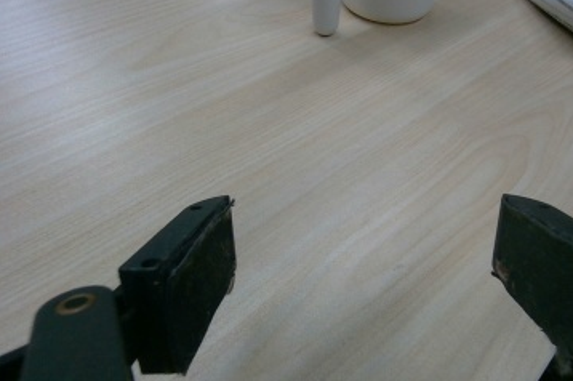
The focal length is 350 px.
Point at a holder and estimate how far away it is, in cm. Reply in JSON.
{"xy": [324, 16], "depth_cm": 22.3}
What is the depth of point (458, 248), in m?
0.14
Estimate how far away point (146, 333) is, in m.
0.06
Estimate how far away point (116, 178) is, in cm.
15.3
